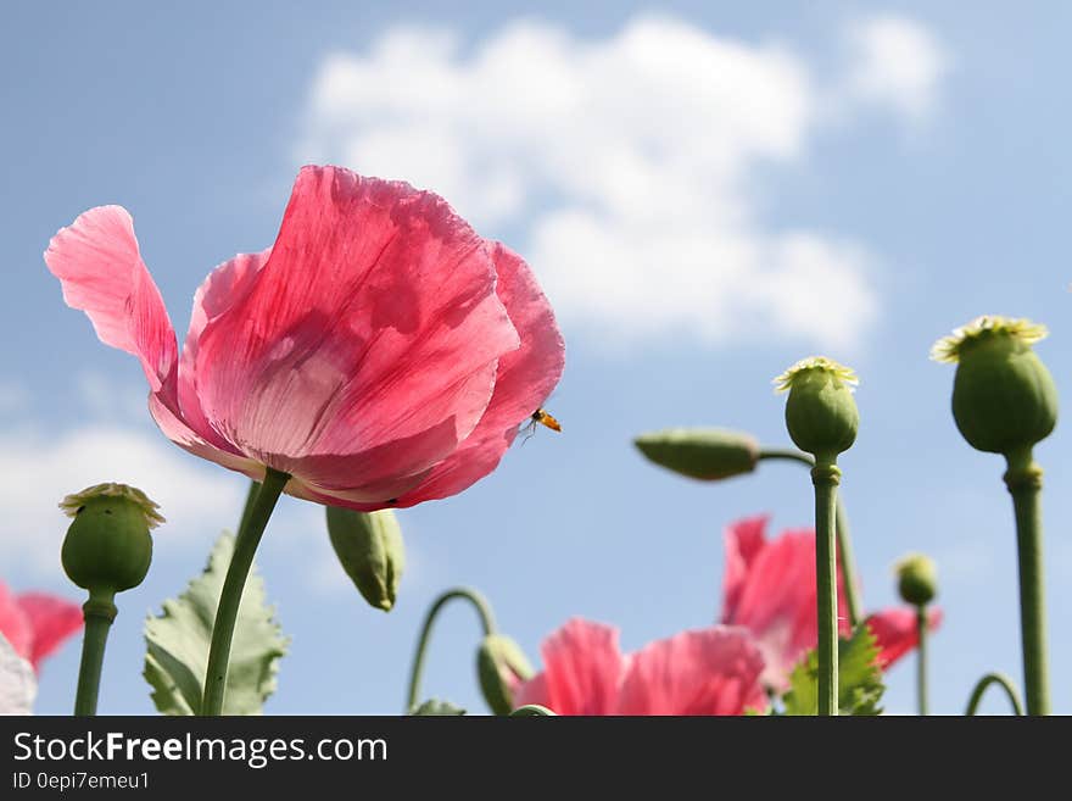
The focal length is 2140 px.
estimated depth of the poppy stem located at 1031,576	21.1 inches.
the point at 232,449 ↔ the poppy stem located at 1031,576 distance	8.3 inches.
the point at 232,449 camera depth	22.5 inches.
the point at 351,454 ↔ the point at 90,528 distance	2.8 inches.
the point at 90,528 z-depth	22.5 inches.
